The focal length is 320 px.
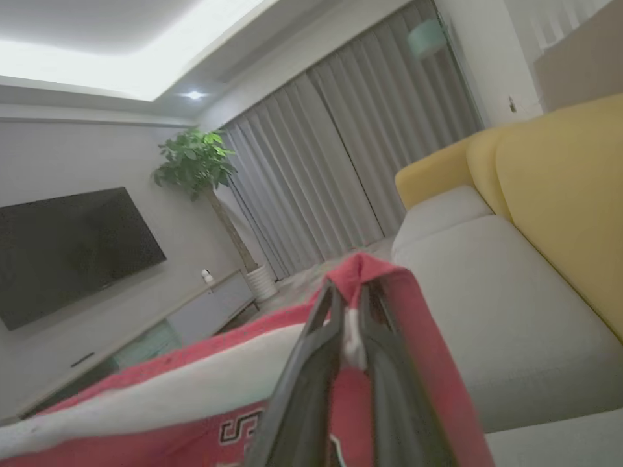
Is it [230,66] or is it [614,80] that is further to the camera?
[230,66]

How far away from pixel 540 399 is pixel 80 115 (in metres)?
3.692

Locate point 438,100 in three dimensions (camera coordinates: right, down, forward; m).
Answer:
(1.358, -1.423, 3.396)

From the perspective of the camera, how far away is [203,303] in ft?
9.425

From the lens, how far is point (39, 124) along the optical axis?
2.688 metres

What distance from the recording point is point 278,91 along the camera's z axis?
3.778 meters

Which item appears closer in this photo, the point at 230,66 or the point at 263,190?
the point at 230,66

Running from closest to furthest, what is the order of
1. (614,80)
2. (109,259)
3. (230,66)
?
1. (614,80)
2. (109,259)
3. (230,66)

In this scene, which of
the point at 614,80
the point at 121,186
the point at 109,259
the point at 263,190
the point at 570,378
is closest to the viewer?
the point at 570,378

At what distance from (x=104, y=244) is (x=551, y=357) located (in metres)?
2.938

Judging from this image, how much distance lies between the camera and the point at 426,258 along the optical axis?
1.217m

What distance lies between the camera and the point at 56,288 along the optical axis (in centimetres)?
220.9

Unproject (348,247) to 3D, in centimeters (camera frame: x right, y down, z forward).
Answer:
(47.5, 17.9, 403.3)

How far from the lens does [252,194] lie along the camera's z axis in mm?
4203

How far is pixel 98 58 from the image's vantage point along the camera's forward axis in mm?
2813

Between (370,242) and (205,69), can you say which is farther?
(370,242)

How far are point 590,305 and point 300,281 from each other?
3390 mm

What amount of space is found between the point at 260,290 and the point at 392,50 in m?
2.953

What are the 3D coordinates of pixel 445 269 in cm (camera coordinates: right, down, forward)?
(45.0, 12.0, 102.8)

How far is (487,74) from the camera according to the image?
7.405 feet

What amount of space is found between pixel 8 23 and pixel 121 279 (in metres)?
1.782

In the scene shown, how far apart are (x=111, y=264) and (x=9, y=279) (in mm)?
640

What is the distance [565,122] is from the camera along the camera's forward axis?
646 mm
